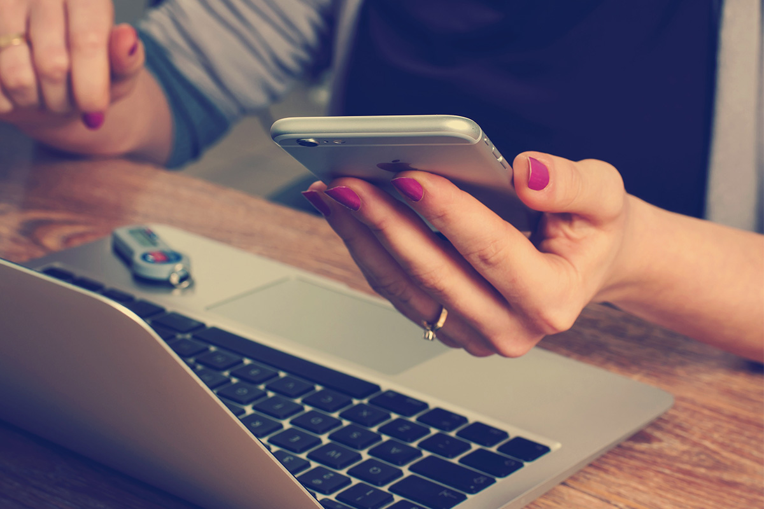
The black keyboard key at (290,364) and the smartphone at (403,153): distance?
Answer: Approximately 0.112 m.
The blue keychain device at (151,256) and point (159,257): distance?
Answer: Approximately 0.003 m.
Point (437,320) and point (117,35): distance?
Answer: Approximately 0.266 m.
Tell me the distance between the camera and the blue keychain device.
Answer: Somewhere near 0.491 m.
